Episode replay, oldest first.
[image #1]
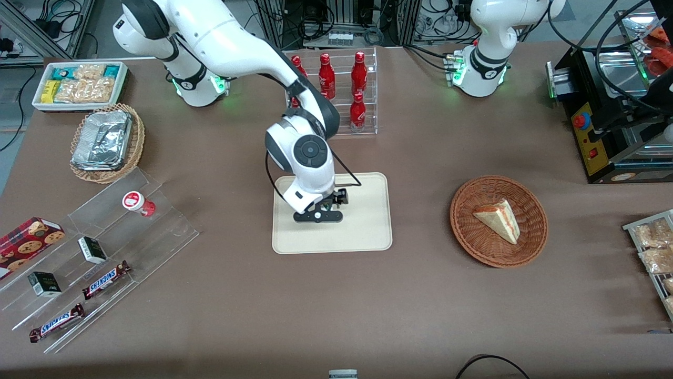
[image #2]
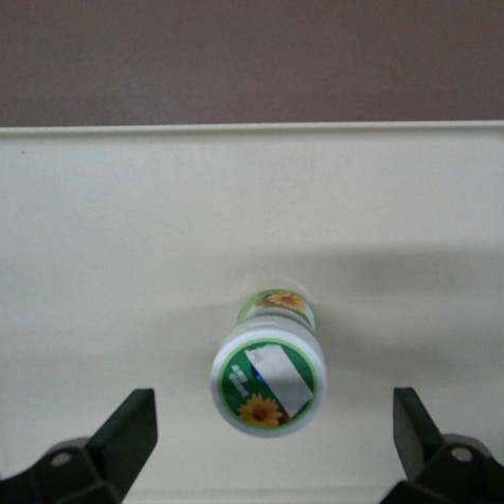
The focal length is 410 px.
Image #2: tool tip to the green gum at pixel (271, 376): 0.030 meters
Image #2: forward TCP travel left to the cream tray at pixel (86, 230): 0.110 meters
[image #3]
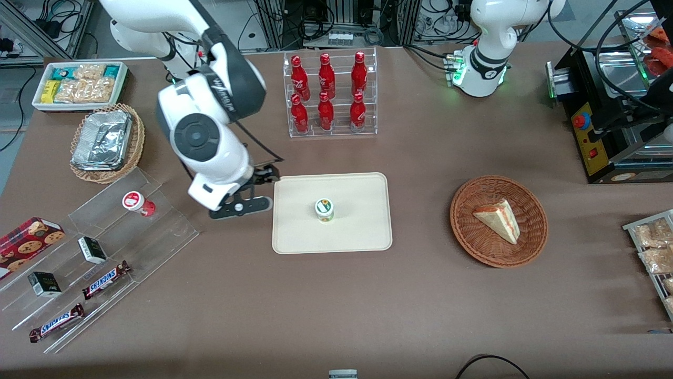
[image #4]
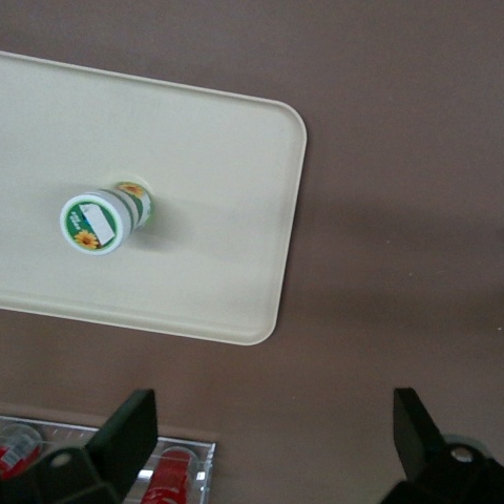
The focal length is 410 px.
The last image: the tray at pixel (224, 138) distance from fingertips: 0.307 meters
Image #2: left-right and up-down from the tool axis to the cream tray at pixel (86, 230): 0.129 meters to the left, 0.054 meters up
